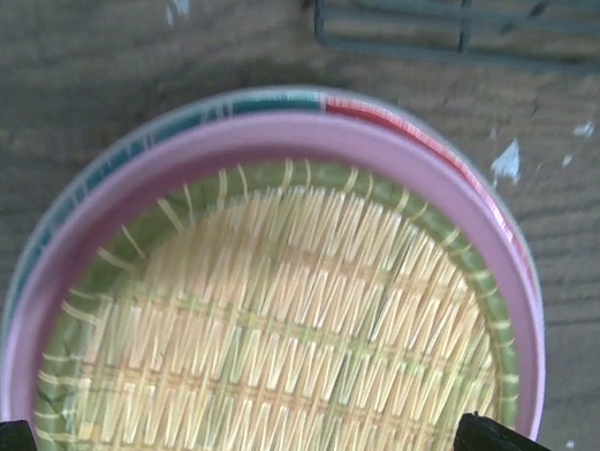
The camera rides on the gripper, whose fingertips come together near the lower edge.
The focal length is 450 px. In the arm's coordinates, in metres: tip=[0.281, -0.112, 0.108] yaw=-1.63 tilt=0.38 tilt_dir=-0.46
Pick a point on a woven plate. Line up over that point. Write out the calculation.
Woven plate: pixel (268, 356)
Spot straight below the gripper: (214, 358)
Gap right in the image ~ 0.021 m
Gap up in the image ~ 0.000 m
Image right, in the arm's axes = (cos(yaw), sin(yaw)) = (cos(-1.63), sin(-1.63)) = (-0.059, -0.998)
Image up, in the arm's axes = (-sin(yaw), cos(yaw)) = (0.998, -0.059)
Move = gap right * image right + gap up * image up = 0.021 * (-0.059, -0.998) + 0.000 * (0.998, -0.059) = (-0.001, -0.021) m
Target = tip + move = (0.281, -0.112) + (-0.001, -0.021) = (0.280, -0.133) m
Distance to move = sqrt((-0.001)**2 + (-0.021)**2) = 0.021 m
Lined up before the move (within 0.02 m)? 0.021 >= 0.02, so no
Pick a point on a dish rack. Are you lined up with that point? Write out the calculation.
Dish rack: pixel (525, 34)
Spot straight below the gripper: (214, 358)
Gap right in the image ~ 0.145 m
Gap up in the image ~ 0.136 m
Image right, in the arm's axes = (cos(yaw), sin(yaw)) = (cos(-1.63), sin(-1.63)) = (-0.059, -0.998)
Image up, in the arm's axes = (-sin(yaw), cos(yaw)) = (0.998, -0.059)
Move = gap right * image right + gap up * image up = 0.145 * (-0.059, -0.998) + 0.136 * (0.998, -0.059) = (0.127, -0.153) m
Target = tip + move = (0.281, -0.112) + (0.127, -0.153) = (0.408, -0.265) m
Distance to move = sqrt(0.127**2 + (-0.153)**2) = 0.199 m
Lined up (within 0.02 m)? 0.199 >= 0.02, so no
